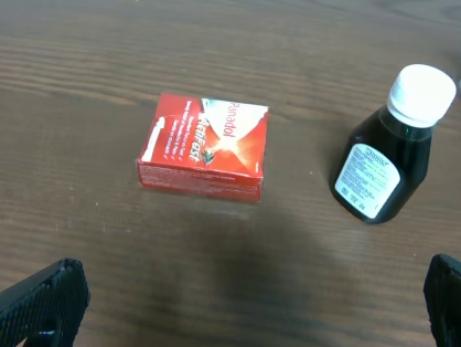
(1) Would nudging the camera leftward bring the white cap seen at x=422, y=93 closer to the middle of the view?
Solution: No
(2) Say someone nudges the white cap seen at x=422, y=93 straight toward the middle of the picture. Would it slide left or right?
Solution: Left
